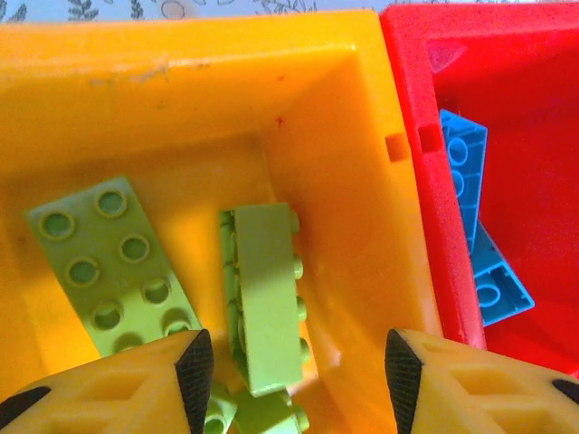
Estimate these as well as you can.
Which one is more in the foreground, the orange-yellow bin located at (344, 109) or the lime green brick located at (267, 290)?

the orange-yellow bin

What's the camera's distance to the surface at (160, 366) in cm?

around 7 cm

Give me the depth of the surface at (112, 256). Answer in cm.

around 11 cm

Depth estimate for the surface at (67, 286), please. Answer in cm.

around 11 cm

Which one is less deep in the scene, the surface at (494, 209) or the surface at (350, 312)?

the surface at (350, 312)

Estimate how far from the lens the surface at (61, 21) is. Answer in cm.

around 13 cm

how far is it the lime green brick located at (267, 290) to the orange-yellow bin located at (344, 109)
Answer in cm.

around 6 cm

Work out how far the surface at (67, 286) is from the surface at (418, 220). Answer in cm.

around 10 cm

